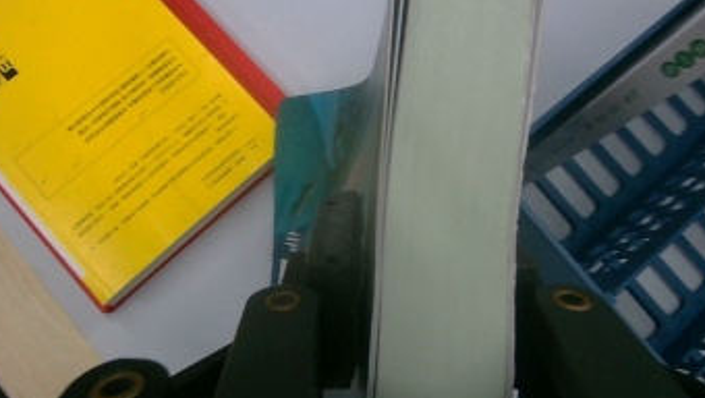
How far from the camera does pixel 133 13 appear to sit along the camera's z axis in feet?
0.941

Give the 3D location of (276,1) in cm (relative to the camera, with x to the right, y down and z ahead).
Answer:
(-5.4, -14.3, 32.4)

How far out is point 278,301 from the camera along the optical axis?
0.074 meters

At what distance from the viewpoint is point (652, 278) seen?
11.67 inches

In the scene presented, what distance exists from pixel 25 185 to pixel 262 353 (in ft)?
0.905

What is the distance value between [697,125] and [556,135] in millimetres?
158

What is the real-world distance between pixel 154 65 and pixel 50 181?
0.093 meters

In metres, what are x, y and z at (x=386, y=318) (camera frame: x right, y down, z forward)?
(0.005, 0.018, 0.068)

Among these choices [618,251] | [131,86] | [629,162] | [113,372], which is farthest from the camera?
[629,162]

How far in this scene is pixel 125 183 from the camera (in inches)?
10.57

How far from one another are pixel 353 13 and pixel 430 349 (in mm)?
301

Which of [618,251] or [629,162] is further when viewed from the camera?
[629,162]

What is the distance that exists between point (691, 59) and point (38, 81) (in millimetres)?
336

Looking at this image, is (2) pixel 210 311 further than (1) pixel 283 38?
No

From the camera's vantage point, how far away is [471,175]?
0.068 metres

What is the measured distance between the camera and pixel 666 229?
22.4 centimetres

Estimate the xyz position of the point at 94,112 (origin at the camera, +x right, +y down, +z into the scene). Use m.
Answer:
(-0.157, -0.053, 0.275)

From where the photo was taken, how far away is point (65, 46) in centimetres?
28.2

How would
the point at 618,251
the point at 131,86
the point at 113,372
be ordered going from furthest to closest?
1. the point at 131,86
2. the point at 618,251
3. the point at 113,372

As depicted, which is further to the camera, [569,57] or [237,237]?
[569,57]

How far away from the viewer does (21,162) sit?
0.269 metres

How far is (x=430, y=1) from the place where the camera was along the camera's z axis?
68 millimetres

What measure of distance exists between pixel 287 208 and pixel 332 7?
152 millimetres
